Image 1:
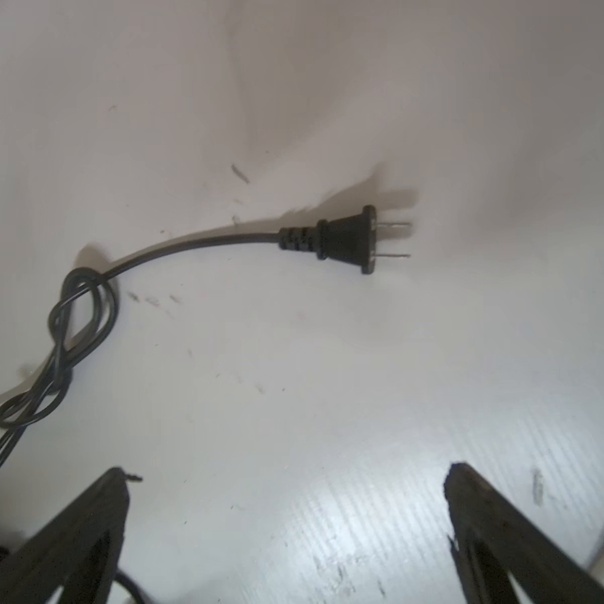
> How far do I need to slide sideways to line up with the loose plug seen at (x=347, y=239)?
Right 1.1 inches.
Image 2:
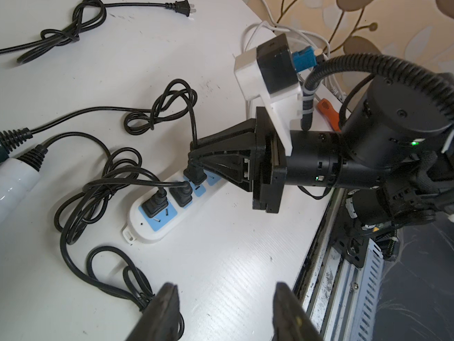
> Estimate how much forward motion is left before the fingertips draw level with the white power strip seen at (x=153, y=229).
About 5.8 inches.
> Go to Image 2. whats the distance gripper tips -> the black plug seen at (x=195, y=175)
About 8.0 inches.
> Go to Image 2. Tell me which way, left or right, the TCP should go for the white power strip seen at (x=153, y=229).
Left.
